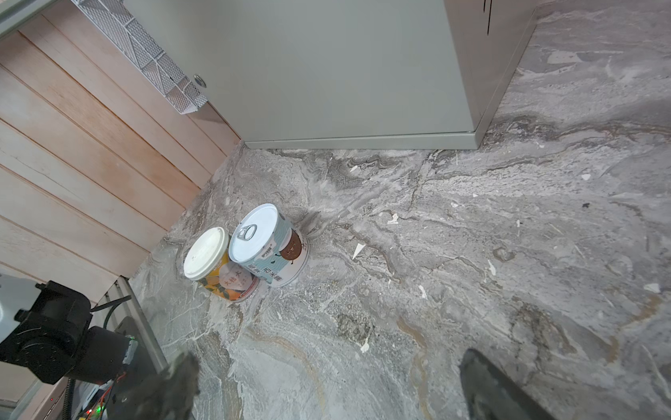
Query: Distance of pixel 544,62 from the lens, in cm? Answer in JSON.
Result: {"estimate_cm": 30.9}
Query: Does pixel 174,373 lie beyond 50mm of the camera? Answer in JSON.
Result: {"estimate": true}
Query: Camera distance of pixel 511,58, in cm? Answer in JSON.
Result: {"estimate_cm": 31.1}
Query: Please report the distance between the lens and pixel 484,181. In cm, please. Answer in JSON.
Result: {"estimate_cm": 26.0}
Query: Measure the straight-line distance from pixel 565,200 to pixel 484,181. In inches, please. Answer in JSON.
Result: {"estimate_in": 2.4}
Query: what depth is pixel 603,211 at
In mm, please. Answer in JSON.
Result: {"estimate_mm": 195}
